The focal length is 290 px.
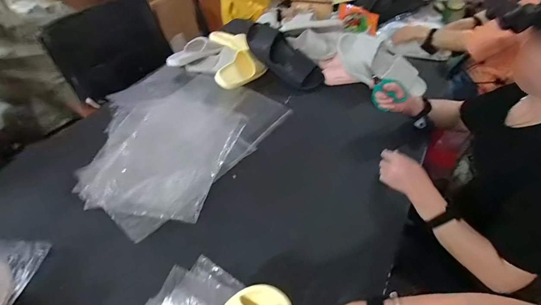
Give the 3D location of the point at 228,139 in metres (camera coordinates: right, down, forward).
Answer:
(-0.120, -0.036, 0.817)

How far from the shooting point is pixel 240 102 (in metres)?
0.931

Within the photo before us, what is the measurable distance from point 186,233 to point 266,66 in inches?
25.13

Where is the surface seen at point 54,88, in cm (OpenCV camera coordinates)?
(-132.5, -39.2, 176.0)

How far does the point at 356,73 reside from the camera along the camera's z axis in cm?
101.2

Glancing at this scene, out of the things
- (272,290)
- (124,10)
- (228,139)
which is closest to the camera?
(272,290)

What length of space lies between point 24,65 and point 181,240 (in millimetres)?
1672

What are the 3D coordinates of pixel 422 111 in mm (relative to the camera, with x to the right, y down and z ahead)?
(448, -120, 849)

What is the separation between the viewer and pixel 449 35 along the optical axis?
1.279 metres

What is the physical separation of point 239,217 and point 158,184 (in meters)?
0.228

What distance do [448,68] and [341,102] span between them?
72.7cm

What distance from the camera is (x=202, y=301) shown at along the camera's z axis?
0.526m

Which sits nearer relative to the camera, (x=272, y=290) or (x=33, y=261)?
(x=272, y=290)

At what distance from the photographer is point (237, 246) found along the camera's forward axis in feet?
2.488

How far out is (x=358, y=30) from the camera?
4.401 feet

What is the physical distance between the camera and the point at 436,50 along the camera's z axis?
4.364 ft

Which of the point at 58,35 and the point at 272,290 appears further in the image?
the point at 58,35

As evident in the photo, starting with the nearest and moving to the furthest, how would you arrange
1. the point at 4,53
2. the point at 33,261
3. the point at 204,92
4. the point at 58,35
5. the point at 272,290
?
the point at 272,290, the point at 33,261, the point at 204,92, the point at 58,35, the point at 4,53

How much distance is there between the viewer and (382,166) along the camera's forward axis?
711 millimetres

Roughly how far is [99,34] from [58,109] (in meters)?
0.894

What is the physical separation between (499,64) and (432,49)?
0.870ft

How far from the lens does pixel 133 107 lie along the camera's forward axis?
95.8cm

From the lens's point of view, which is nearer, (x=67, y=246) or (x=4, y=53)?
(x=67, y=246)
